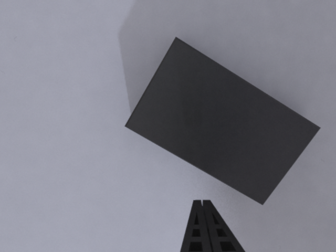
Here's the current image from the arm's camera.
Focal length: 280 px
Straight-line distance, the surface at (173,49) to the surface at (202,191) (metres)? About 0.084 m.
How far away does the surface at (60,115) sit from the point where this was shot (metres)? About 0.157 m.
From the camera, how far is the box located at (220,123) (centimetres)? About 13.3 cm.
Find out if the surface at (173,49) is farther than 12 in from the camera No.
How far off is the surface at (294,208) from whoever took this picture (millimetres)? About 165 mm.
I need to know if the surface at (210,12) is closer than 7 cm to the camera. No.
